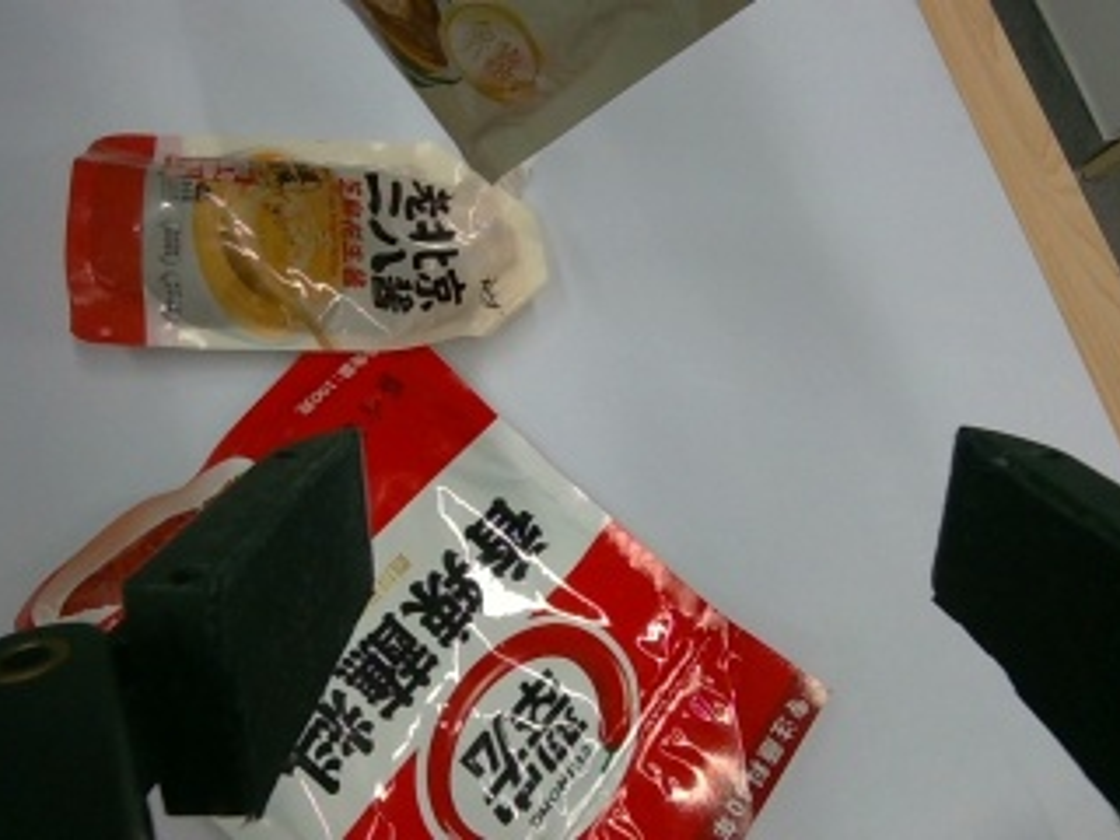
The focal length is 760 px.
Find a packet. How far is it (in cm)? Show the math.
Pixel: (267, 243)
Endpoints: (68, 243), (540, 243)
Apparent size = 540 − 68 = 472 px
Real size ≈ 16.0 cm
Distance from the camera = focal length × real size / apparent size = 760 × 16.0 / 472 = 25.8 cm
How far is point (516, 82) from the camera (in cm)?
20.4
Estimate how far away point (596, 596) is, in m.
0.276
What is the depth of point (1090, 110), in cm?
132.1
